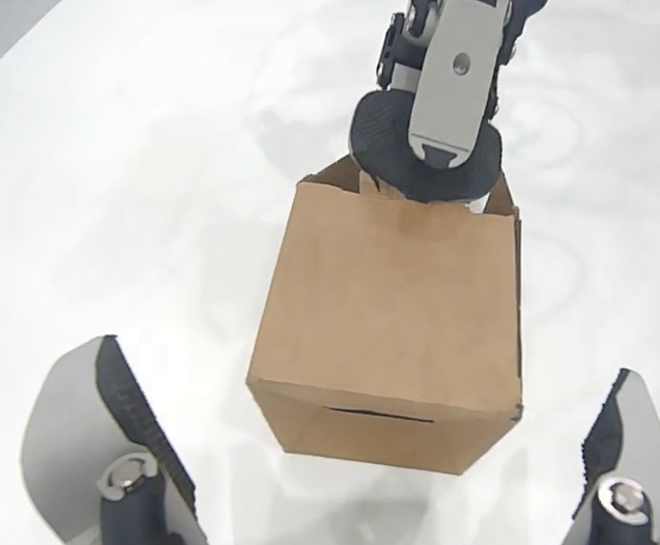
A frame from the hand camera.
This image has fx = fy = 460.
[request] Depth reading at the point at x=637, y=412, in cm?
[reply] 9.1cm
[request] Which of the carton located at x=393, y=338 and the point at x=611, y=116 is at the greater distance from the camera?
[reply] the point at x=611, y=116
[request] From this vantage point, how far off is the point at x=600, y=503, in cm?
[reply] 7.1cm
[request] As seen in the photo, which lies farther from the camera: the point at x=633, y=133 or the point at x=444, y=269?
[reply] the point at x=633, y=133
